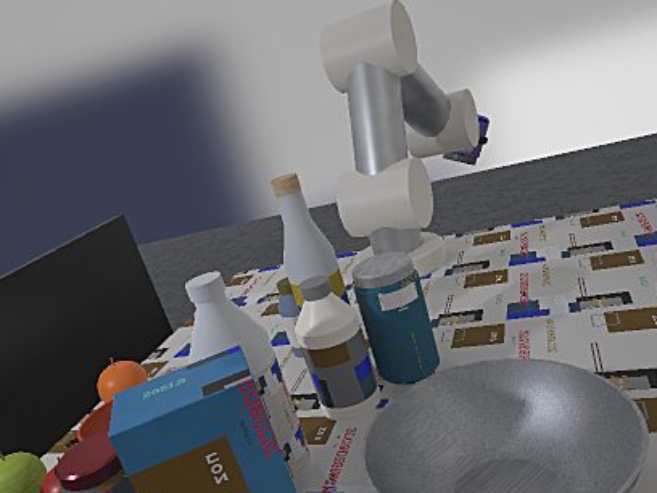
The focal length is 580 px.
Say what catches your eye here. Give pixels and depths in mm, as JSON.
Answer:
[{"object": "bowl", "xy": [506, 455], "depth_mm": 457}, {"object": "jar", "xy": [395, 318], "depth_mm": 576}, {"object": "bottle", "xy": [335, 353], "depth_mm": 550}]

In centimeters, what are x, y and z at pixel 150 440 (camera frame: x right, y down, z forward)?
(-11.5, 12.5, 36.2)

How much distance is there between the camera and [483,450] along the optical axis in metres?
0.47

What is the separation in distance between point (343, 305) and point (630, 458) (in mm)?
276

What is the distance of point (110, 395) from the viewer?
27.87 inches

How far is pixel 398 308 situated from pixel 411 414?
0.409 ft

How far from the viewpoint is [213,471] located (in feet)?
1.24

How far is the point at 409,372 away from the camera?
1.948 feet

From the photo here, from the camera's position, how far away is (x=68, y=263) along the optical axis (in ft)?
3.47

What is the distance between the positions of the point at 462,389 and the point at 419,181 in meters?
0.44

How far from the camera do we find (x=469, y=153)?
132.4 centimetres

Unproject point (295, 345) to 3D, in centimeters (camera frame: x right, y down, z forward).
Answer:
(-4.2, 12.7, 72.9)

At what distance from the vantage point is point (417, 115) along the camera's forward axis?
1009 millimetres

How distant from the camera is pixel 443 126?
3.460ft

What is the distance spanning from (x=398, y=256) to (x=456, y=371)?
0.15m
